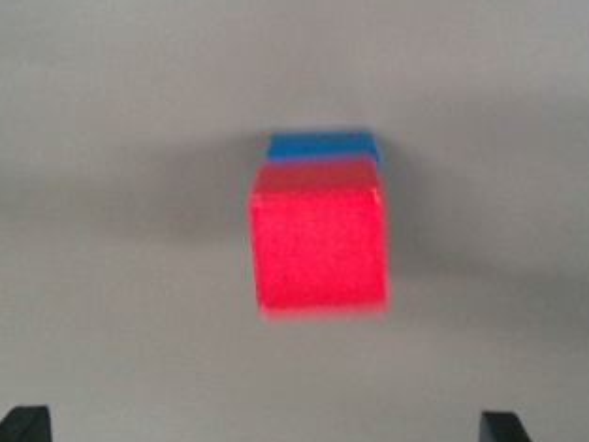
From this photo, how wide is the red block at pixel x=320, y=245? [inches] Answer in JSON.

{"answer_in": 2.0}

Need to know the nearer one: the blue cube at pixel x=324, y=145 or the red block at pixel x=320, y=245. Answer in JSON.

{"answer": "red block"}

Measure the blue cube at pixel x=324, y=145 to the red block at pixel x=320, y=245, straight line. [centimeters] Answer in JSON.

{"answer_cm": 6.7}

